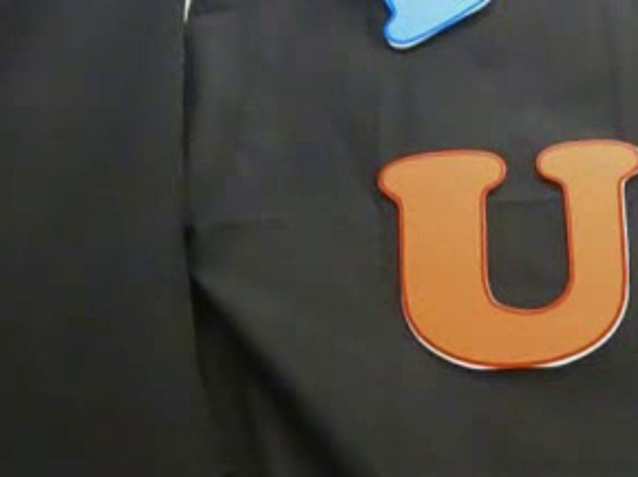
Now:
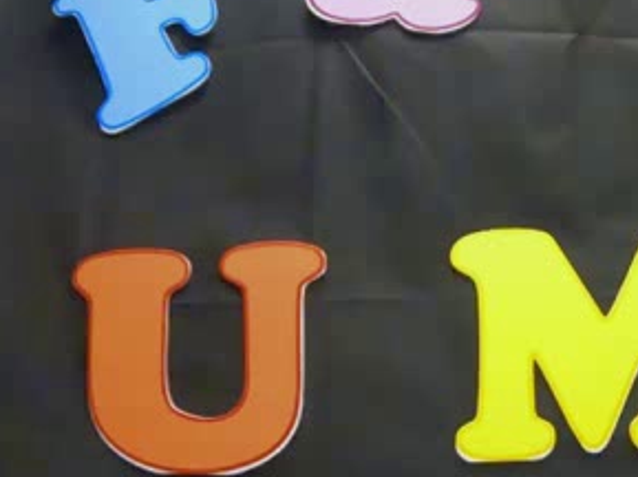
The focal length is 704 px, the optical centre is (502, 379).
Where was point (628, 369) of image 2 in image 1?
out of view
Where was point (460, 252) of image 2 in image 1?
out of view
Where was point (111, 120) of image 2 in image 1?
[399, 36]
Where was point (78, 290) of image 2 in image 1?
[385, 193]
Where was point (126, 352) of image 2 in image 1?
[442, 251]
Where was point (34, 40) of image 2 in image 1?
out of view
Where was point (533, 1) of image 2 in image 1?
out of view
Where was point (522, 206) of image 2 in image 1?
out of view
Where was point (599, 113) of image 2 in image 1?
out of view
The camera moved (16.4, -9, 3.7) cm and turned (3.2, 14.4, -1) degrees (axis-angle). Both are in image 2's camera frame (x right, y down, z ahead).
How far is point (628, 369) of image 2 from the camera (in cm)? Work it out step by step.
In image 1: out of view, so can't triangulate
Depth ≈ 77.9 cm
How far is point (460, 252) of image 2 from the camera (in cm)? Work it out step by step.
In image 1: out of view, so can't triangulate
Depth ≈ 76.3 cm
